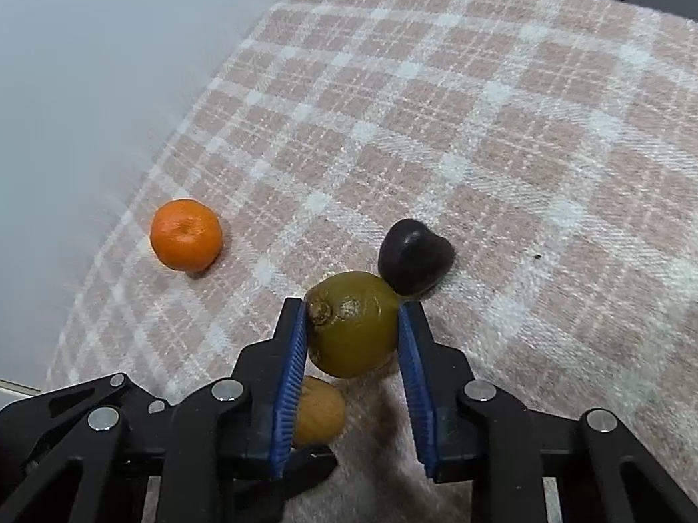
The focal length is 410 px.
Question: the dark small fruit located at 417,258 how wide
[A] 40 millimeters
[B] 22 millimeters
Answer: B

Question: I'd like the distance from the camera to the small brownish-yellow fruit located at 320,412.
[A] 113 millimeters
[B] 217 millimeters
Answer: A

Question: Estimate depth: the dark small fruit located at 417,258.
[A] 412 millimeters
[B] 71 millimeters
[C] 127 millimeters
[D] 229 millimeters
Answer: C

